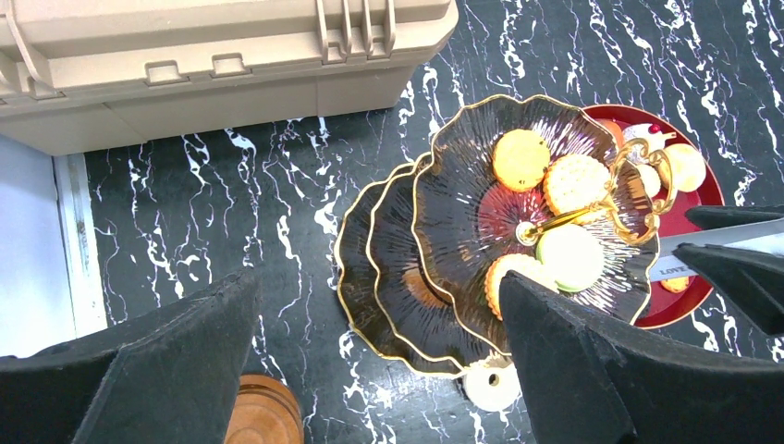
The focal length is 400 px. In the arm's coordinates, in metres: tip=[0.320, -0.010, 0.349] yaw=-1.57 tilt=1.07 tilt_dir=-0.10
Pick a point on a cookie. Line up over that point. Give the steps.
Cookie: pixel (520, 153)
Going straight down, the gripper lands at: (333, 292)
Error right in the image ≈ 0.110 m
Error up in the image ≈ 0.087 m
Image right, in the arm's axes = (cos(yaw), sin(yaw)) = (cos(-1.57), sin(-1.57)) = (0.001, -1.000)
Image up, in the arm's axes = (-sin(yaw), cos(yaw)) = (1.000, 0.001)
Move = error right * image right + error up * image up = 0.110 * (0.001, -1.000) + 0.087 * (1.000, 0.001) = (0.087, -0.110) m
Goal = tip + move = (0.320, -0.010) + (0.087, -0.110) = (0.407, -0.120) m
Length of the move = sqrt(0.087^2 + (-0.110)^2) = 0.140 m
Lined up before the move (within 0.02 m)? 0.140 >= 0.02, so no
